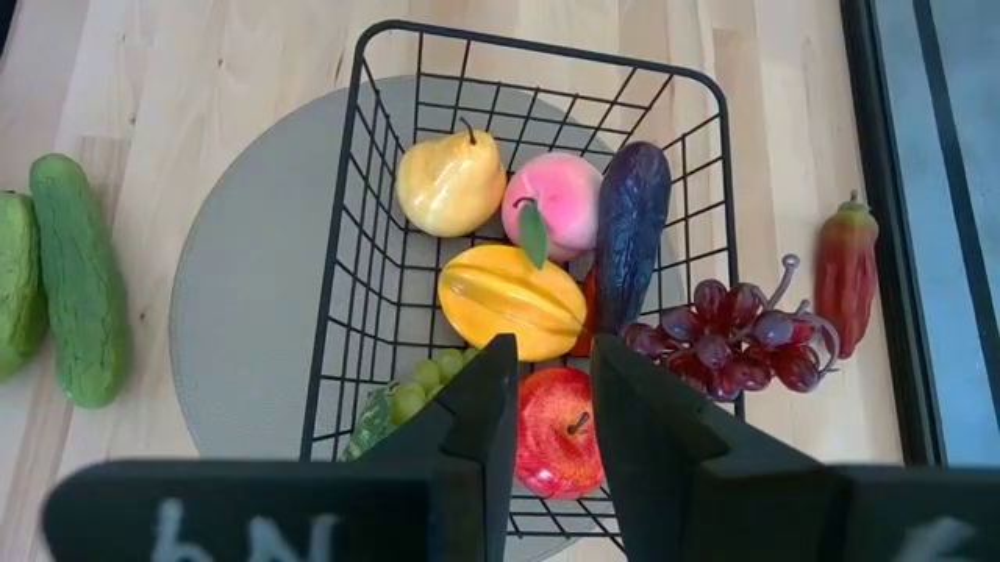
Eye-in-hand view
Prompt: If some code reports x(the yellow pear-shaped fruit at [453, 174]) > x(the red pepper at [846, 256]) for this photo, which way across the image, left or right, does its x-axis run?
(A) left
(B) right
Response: (A) left

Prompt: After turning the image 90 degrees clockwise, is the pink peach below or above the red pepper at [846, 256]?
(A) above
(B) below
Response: (A) above

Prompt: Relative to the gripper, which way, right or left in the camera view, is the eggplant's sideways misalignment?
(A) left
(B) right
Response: (B) right

